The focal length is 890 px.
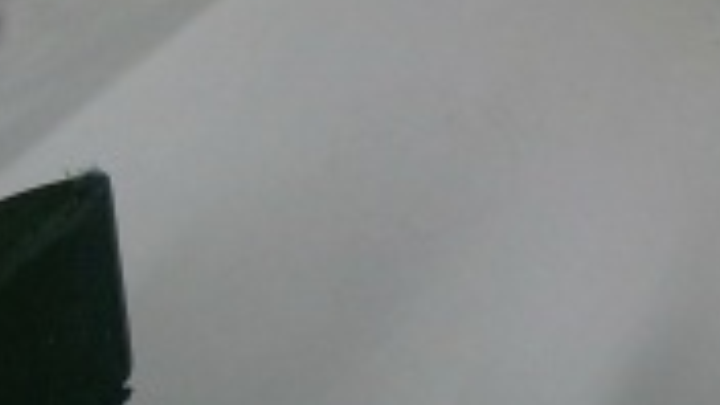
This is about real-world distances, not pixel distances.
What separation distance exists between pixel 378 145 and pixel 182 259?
4.6 cm

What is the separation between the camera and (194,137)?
19.1 centimetres

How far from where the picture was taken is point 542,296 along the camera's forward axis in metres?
0.17

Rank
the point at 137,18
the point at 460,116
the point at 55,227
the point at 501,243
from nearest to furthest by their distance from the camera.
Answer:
the point at 55,227, the point at 501,243, the point at 460,116, the point at 137,18

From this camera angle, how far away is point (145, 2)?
0.22 meters

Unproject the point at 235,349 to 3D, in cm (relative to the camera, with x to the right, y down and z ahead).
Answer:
(-2.1, 2.5, 16.0)

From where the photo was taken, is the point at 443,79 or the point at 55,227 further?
the point at 443,79

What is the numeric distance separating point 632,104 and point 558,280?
0.05m

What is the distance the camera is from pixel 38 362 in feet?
0.26

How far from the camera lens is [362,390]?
0.509 ft

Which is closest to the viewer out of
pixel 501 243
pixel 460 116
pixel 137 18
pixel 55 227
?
pixel 55 227

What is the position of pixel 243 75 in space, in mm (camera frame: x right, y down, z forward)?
(-25, -29, 202)

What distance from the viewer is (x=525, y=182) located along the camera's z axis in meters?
0.18

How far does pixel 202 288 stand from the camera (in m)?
0.17

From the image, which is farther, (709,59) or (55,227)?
(709,59)

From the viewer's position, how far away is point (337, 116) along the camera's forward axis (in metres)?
0.19

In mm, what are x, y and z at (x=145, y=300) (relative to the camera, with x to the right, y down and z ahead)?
(-38, 17, 167)

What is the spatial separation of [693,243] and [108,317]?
0.403 feet

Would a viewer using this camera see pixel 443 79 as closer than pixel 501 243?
No

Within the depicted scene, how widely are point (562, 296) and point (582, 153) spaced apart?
37 mm

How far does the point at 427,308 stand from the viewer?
0.540 feet

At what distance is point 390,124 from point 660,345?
0.239 feet

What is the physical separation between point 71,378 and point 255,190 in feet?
0.33
